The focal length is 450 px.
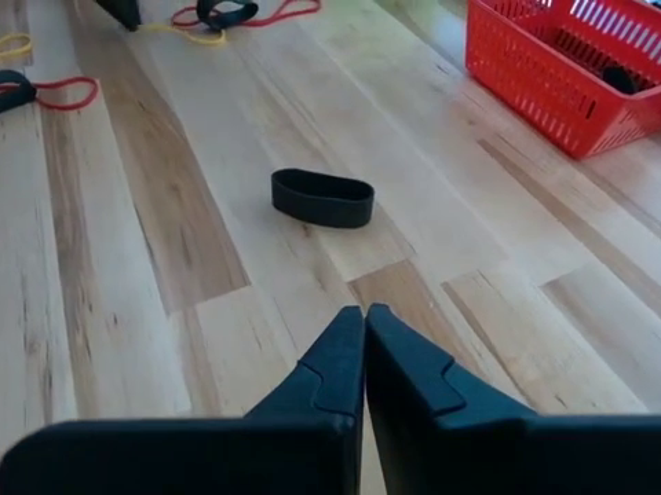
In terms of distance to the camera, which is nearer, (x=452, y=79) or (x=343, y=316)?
(x=343, y=316)

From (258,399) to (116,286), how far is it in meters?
0.095

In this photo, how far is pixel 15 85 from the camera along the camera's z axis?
1.021 ft

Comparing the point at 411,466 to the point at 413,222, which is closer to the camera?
the point at 411,466

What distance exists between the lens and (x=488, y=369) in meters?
0.202

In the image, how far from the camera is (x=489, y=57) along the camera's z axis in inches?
12.85

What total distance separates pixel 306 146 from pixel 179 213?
0.311 ft

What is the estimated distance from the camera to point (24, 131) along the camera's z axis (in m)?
0.296

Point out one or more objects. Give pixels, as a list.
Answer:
- lone black band (324, 200)
- red basket (592, 62)

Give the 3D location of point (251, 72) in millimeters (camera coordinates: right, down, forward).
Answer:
(-63, -139, 352)

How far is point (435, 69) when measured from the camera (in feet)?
1.191

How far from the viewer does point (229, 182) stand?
272mm

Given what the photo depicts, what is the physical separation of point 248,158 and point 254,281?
9.6 centimetres

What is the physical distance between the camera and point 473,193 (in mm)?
273

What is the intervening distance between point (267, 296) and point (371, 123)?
0.156 meters

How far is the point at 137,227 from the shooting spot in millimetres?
247

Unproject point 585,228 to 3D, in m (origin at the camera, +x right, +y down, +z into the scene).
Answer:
(0.148, -0.011, 0.259)

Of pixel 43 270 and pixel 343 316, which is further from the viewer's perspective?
pixel 43 270
